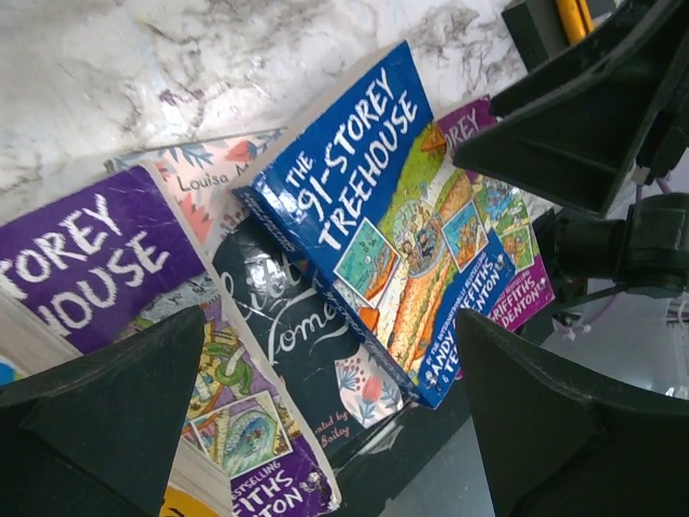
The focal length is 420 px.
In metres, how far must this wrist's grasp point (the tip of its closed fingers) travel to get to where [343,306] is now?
0.09

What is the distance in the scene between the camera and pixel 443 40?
1.160 ft

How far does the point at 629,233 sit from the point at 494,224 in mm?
136

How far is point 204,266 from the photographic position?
0.19 meters

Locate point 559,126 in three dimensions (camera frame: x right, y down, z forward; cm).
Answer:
(9.9, -6.4, 19.6)

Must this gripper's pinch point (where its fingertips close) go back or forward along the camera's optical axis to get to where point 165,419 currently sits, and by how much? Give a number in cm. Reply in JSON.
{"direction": "back", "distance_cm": 3.3}

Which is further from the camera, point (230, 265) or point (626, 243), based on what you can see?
point (626, 243)

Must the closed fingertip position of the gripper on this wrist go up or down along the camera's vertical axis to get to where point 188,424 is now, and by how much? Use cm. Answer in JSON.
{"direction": "down", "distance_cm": 5.7}

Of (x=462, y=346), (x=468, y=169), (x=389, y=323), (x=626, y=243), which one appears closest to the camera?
(x=462, y=346)

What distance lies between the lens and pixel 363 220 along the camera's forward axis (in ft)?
0.78

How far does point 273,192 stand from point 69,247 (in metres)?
0.09

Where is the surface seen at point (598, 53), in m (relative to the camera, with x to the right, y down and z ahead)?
(0.149, -0.126, 0.249)

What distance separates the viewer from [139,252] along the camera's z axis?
0.581ft

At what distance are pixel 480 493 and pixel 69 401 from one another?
430 mm

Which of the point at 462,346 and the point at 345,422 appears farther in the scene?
the point at 345,422

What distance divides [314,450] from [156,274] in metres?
0.12

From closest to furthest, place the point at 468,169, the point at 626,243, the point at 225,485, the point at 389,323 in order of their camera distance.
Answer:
the point at 225,485, the point at 468,169, the point at 389,323, the point at 626,243

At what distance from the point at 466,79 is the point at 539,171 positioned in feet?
0.66

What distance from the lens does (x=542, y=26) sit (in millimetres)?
393

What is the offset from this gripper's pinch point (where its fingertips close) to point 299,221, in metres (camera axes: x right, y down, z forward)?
(-0.017, -0.040, 0.061)

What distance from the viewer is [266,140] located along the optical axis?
8.97 inches

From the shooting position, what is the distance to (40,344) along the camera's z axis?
0.16m

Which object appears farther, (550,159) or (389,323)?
(389,323)

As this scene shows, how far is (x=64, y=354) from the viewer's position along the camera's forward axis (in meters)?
0.17

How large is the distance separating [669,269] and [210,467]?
1.239 feet

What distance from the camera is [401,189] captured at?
0.26 metres

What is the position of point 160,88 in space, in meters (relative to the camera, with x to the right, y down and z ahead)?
(-0.103, -0.096, 0.230)
